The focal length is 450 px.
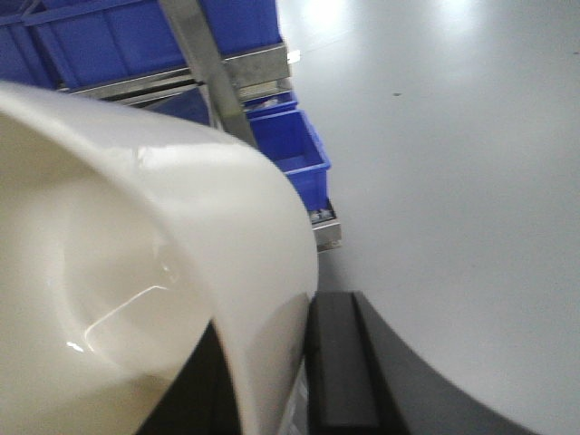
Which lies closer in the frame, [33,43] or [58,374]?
[58,374]

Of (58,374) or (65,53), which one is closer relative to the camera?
(58,374)

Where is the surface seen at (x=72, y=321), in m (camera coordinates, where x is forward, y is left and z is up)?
(0.168, 0.080, -0.045)

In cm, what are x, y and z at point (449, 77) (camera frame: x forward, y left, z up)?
(203.9, -73.6, 56.5)

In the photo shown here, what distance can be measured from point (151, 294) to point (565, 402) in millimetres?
1183

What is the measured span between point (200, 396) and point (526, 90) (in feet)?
6.90

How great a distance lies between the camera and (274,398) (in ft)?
0.30

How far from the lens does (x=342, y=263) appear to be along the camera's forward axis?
1411 millimetres

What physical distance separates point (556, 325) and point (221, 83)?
1017 mm

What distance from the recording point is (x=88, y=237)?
0.545ft

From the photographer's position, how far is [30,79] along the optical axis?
0.93m

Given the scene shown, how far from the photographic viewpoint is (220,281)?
8.2cm

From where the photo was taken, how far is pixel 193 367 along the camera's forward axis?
8.4 centimetres

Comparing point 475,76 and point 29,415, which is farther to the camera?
point 475,76

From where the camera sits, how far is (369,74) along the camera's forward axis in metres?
2.23

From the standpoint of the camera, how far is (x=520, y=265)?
127.7 centimetres

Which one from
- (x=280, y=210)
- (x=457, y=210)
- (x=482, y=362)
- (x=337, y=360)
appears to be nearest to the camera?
(x=337, y=360)

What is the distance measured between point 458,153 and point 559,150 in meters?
0.33

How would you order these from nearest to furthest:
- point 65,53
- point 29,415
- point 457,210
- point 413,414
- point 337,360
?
point 413,414, point 337,360, point 29,415, point 65,53, point 457,210

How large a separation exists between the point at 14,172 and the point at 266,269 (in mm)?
96

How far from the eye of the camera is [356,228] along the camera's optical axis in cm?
150.2

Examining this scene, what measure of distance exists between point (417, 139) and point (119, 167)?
179.1 cm

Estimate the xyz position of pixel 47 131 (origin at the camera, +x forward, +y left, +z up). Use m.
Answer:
(0.078, 0.042, 0.012)
